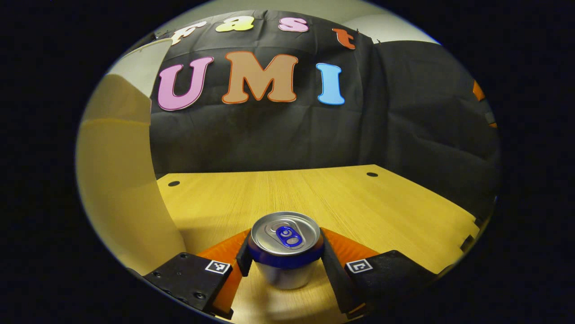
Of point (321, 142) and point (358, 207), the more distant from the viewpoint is point (321, 142).
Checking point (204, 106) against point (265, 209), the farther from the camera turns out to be point (204, 106).
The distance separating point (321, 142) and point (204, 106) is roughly 55.6cm.
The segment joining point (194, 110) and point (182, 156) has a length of 24.4cm.
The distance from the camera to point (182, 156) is 53.1cm.
